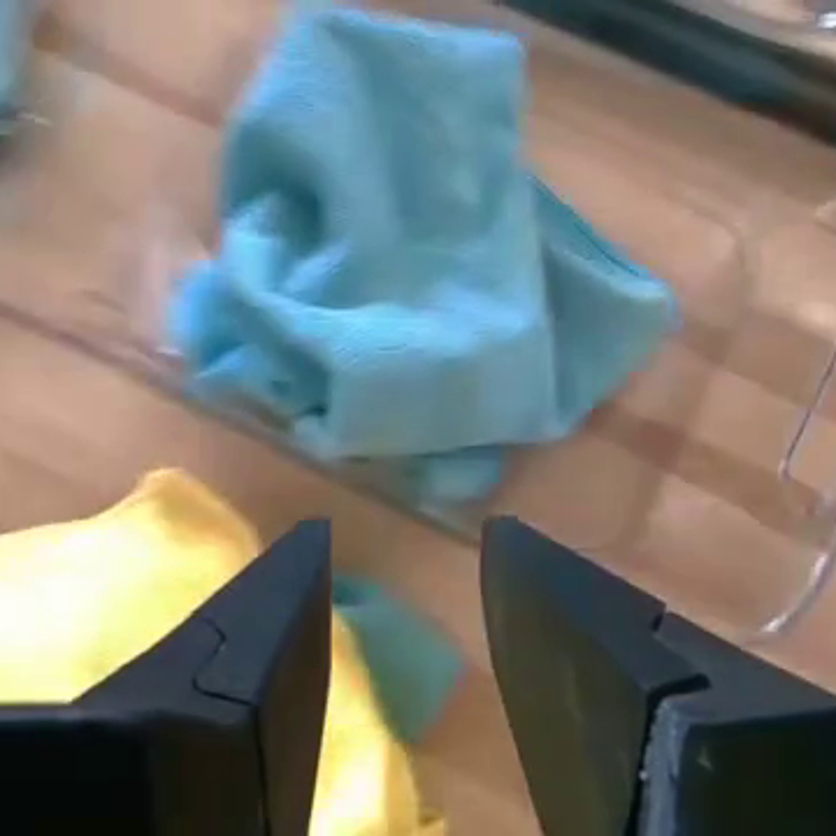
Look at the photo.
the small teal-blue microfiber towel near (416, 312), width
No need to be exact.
Something like 16 centimeters.

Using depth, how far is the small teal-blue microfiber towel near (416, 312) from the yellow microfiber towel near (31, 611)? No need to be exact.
Roughly 15 centimeters in a straight line.

